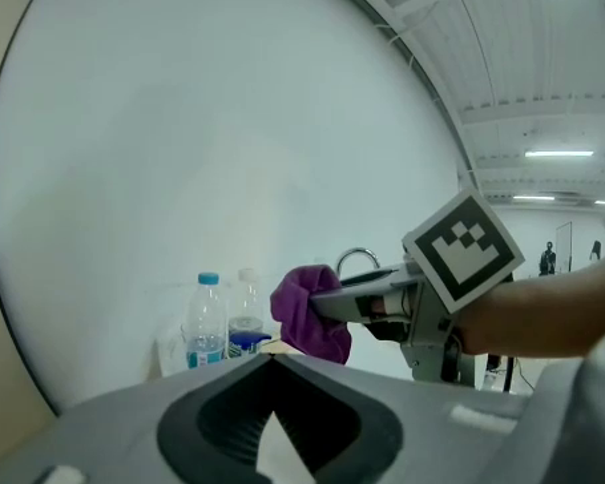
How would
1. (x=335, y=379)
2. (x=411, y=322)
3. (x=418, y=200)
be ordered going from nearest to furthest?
(x=335, y=379) → (x=411, y=322) → (x=418, y=200)

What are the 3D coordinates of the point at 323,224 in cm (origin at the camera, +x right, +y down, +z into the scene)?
(7.2, -6.1, 68.2)

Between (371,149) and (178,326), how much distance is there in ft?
3.317

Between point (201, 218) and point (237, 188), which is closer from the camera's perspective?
point (201, 218)

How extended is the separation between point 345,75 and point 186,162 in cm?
84.4

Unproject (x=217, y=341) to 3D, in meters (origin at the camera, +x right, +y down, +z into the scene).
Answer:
(-0.131, 0.158, 0.276)

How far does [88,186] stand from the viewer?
0.832ft

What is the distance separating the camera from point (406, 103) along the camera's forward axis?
1.278 m

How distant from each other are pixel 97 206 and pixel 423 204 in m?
1.726

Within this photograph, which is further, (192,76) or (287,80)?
(287,80)

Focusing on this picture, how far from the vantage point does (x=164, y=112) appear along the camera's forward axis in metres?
0.344

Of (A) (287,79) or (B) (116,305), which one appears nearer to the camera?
(B) (116,305)

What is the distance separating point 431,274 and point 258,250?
44.0 cm

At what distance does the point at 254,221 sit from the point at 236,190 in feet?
0.302

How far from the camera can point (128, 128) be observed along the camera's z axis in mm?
296

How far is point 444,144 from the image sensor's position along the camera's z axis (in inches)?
83.01

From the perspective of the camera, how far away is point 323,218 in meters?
0.681

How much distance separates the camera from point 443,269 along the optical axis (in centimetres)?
12.7

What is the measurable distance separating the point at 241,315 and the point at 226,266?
0.568 feet

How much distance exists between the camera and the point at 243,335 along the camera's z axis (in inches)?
8.30

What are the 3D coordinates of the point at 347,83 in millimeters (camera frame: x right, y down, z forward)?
(227, -721, 792)

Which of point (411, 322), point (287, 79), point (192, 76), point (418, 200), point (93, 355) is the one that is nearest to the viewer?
point (411, 322)

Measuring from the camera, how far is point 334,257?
72.5cm
